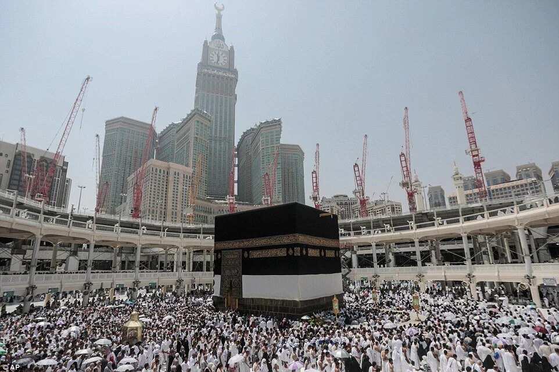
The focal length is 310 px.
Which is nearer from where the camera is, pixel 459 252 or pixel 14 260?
pixel 14 260

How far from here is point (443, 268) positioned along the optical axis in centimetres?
2830

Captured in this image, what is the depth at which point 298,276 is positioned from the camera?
19.0 m

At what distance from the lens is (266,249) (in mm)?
20922

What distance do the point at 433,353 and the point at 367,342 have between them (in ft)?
7.13

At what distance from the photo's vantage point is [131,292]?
1145 inches

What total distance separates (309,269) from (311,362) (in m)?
10.4

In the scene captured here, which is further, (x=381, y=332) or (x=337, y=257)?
(x=337, y=257)

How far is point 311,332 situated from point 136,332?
7.10 meters

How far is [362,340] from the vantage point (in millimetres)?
11742

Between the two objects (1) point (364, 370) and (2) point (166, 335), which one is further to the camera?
(2) point (166, 335)

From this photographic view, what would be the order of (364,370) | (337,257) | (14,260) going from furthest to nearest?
(14,260) > (337,257) > (364,370)

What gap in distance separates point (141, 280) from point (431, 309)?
25.6m

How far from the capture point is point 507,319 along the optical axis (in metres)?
13.3

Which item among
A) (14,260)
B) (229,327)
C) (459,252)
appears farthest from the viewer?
(459,252)

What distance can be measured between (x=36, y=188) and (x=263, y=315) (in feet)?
228

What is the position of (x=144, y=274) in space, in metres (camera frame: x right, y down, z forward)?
(-13.47, 8.84, 31.31)

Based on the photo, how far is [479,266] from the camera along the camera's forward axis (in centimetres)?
2508

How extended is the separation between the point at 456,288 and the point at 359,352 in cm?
2587

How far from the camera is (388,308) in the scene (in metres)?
21.1

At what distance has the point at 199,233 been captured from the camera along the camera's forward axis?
2398 inches

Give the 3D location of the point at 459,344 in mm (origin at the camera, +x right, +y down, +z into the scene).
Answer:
(5674, 5004, 9867)

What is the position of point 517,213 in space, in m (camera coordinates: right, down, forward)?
(17.43, 2.00, 22.91)
